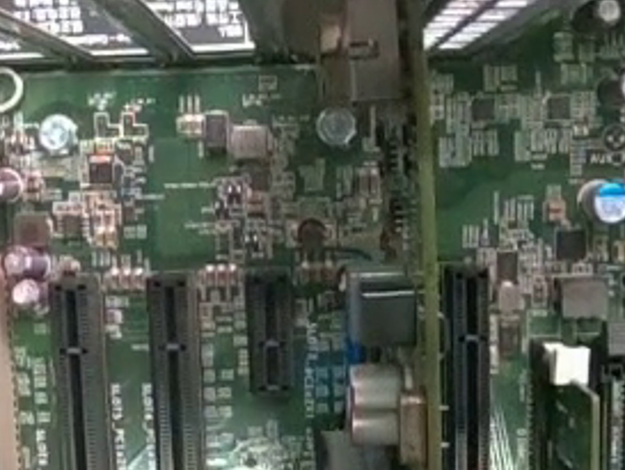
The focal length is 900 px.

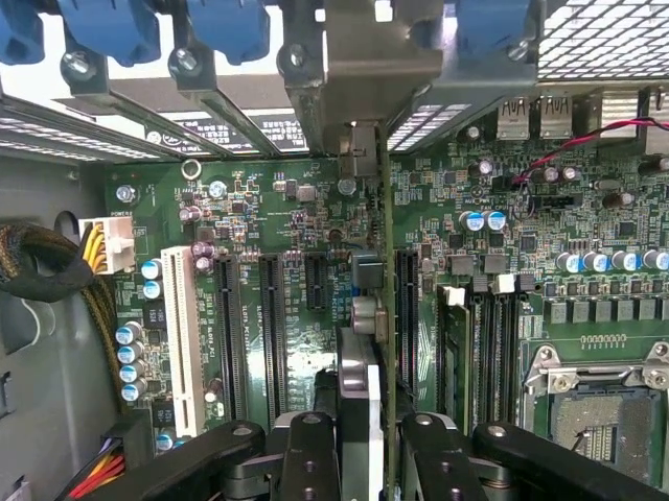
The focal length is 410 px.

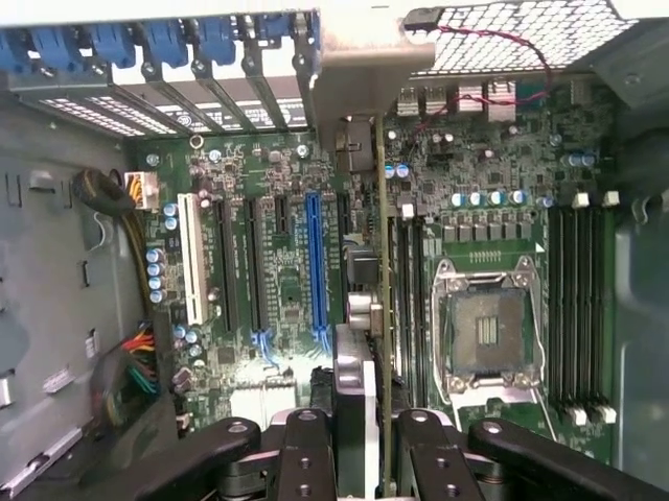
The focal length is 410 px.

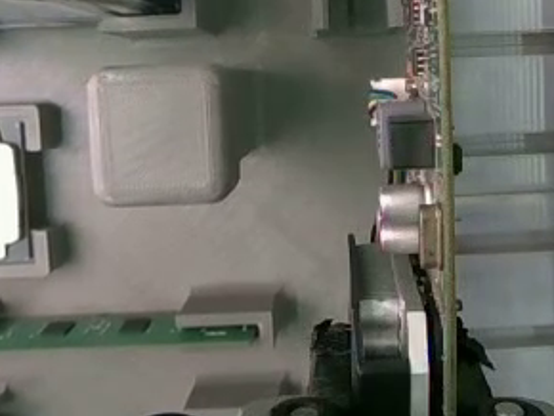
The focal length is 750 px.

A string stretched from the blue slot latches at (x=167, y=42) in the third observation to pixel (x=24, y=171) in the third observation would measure 9.2 cm.
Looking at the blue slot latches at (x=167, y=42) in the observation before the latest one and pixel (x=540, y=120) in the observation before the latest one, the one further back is pixel (x=540, y=120) in the observation before the latest one.
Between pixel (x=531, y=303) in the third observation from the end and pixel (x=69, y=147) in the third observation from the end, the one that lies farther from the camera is pixel (x=531, y=303) in the third observation from the end.
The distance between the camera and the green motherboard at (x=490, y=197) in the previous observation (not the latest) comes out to 27.1 cm.
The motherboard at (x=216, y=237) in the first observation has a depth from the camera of 19.2 cm.
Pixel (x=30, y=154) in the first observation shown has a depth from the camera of 19.0 cm.
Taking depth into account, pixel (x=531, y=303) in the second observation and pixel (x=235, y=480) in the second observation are 15.6 cm apart.
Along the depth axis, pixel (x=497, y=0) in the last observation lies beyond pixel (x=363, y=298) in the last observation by 15.6 cm.
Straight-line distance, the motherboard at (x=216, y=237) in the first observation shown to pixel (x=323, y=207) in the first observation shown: 2.4 cm.
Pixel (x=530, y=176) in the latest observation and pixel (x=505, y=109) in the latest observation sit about 2.9 cm from each other.
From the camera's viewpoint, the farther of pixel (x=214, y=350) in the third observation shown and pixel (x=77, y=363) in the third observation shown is pixel (x=214, y=350) in the third observation shown.
